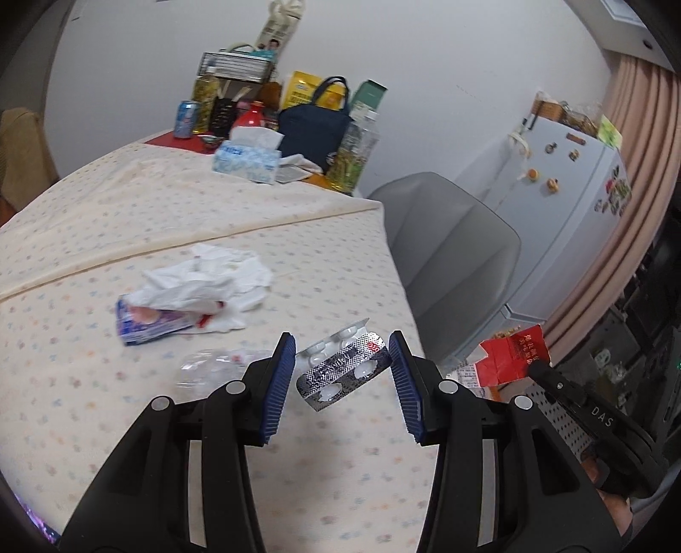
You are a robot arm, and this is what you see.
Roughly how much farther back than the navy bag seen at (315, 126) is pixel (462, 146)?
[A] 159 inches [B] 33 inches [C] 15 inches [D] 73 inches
[C]

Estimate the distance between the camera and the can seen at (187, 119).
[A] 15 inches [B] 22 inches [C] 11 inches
[B]

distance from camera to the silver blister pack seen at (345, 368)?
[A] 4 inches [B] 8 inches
[A]

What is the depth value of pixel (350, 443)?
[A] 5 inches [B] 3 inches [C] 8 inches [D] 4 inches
[C]

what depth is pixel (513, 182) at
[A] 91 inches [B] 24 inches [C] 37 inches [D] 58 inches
[C]

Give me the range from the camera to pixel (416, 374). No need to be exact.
3 inches

